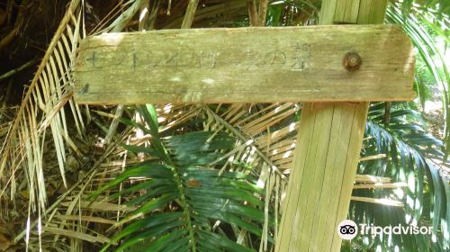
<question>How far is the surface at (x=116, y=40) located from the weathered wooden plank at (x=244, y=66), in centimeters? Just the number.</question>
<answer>19.1</answer>
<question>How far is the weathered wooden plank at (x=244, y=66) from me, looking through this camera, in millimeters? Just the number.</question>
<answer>998</answer>
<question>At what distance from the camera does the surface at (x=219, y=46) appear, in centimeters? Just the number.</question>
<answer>100.9</answer>
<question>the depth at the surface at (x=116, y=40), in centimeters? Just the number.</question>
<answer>103.5</answer>
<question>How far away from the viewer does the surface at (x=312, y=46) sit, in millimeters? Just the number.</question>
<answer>990</answer>
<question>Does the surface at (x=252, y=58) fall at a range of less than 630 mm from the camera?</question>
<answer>No.</answer>
